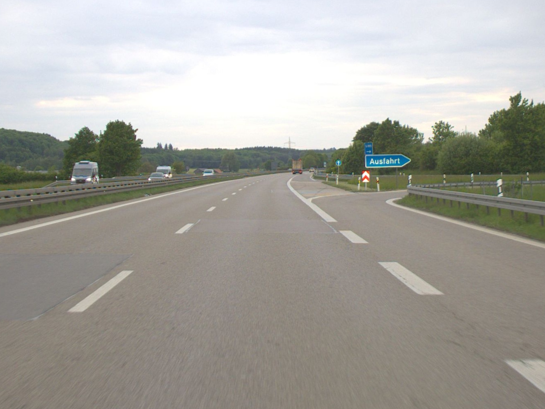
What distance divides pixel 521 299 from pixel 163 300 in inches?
166

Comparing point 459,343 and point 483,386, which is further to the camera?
point 459,343

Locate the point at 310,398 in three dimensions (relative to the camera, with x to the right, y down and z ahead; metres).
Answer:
(0.25, 1.29, 9.42)

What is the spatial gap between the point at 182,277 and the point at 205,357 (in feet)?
26.7

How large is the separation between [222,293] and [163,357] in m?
5.86

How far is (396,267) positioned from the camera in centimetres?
2180

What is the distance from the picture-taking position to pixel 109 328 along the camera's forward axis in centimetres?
1341

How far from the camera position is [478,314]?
583 inches

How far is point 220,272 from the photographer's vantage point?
20.6 m

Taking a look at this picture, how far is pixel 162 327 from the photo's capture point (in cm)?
1350

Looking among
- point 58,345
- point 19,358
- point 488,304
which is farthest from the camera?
point 488,304

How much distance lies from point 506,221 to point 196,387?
93.4 ft

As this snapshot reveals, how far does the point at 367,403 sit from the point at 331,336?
3.59 m

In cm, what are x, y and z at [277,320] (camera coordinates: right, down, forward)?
(5, 116, 1419)

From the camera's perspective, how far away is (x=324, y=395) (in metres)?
9.59

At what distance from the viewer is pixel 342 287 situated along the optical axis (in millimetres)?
18065

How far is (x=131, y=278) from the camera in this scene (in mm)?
19327

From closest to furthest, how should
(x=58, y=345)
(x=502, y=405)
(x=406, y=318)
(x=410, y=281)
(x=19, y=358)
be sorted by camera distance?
1. (x=502, y=405)
2. (x=19, y=358)
3. (x=58, y=345)
4. (x=406, y=318)
5. (x=410, y=281)

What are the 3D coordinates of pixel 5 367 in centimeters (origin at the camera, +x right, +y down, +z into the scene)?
(-204, 123, 1079)

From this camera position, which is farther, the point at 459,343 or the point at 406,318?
the point at 406,318

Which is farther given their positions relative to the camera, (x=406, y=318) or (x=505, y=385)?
(x=406, y=318)

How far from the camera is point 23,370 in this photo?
1067 cm

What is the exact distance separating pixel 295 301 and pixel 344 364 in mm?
5308
